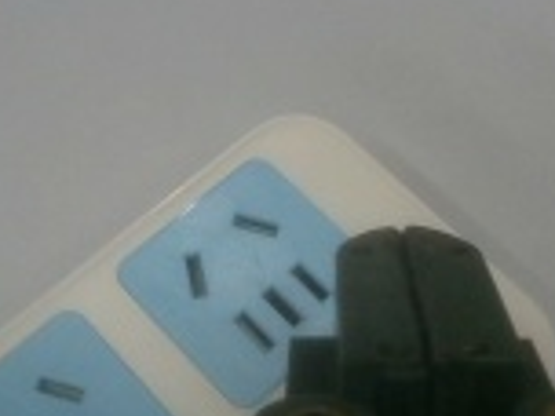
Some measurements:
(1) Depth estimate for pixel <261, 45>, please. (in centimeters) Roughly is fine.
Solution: 19 cm
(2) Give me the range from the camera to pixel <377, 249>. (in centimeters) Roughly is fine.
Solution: 11 cm
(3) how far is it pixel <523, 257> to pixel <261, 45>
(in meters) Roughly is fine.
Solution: 0.08 m
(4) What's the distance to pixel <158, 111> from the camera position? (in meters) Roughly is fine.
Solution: 0.19 m
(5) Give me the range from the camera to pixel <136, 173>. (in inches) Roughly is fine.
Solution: 7 in
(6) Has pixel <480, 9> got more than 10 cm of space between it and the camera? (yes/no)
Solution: yes
